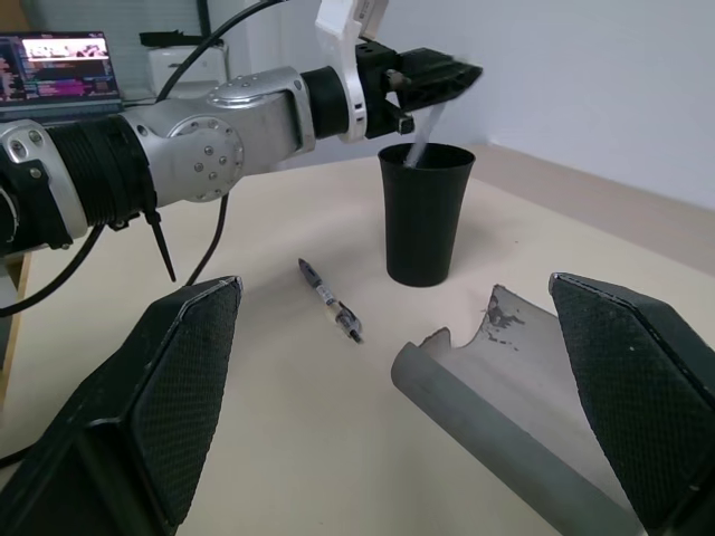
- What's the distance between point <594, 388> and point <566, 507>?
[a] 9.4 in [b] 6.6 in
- b
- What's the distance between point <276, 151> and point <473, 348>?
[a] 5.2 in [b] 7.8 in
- b
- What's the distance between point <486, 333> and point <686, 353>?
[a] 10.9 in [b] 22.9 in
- a
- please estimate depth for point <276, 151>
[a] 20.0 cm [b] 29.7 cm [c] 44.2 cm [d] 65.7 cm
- b
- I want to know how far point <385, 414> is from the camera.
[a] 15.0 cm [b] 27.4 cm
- b
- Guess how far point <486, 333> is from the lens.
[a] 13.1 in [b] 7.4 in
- a
